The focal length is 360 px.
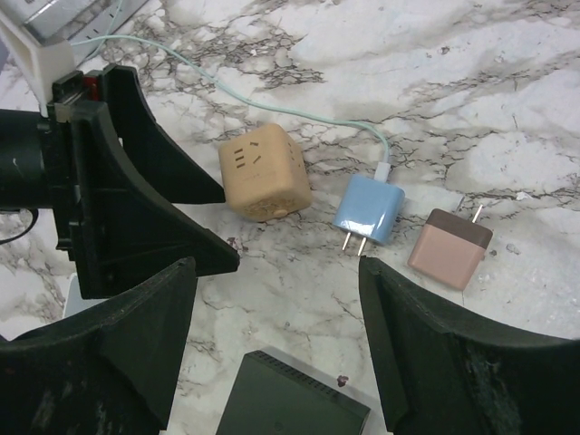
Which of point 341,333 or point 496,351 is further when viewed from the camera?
point 341,333

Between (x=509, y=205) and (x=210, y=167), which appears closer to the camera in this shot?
(x=509, y=205)

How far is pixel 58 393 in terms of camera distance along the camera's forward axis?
0.062 m

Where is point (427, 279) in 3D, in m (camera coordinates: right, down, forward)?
(0.098, 0.044, 0.259)

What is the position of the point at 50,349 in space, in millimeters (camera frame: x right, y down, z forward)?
(-42, 22, 61)

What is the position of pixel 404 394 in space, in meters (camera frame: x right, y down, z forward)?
(0.029, 0.046, 0.092)

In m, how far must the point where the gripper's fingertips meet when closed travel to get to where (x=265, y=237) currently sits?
0.170

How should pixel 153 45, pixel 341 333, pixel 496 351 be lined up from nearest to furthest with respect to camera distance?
pixel 496 351, pixel 341 333, pixel 153 45

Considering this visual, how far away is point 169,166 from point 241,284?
119 millimetres

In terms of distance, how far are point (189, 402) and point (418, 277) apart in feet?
0.744

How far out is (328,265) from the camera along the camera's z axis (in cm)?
29.0

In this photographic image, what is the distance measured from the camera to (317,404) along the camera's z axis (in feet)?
0.812

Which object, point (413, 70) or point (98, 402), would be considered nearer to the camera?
point (98, 402)

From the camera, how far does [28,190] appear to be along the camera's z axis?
0.186 metres

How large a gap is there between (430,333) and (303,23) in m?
0.352

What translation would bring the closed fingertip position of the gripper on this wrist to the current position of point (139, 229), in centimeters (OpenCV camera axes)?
(-7.6, -1.4, 3.9)

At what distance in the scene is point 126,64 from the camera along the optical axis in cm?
43.9

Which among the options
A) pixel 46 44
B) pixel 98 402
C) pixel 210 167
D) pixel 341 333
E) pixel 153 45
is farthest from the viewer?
pixel 153 45

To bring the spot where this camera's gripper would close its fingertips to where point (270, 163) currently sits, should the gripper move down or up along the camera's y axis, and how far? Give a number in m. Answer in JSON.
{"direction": "up", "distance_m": 0.061}

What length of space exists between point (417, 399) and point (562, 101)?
0.865 ft

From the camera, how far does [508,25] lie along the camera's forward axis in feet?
0.895

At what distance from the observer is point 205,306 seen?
328mm

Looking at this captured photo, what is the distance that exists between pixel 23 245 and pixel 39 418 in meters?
0.491

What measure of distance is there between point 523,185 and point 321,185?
15.0cm

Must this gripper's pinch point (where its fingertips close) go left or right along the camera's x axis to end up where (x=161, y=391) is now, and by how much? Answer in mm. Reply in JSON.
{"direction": "left", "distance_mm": 35}

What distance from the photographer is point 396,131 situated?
290 millimetres

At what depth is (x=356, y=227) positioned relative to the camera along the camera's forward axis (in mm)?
259
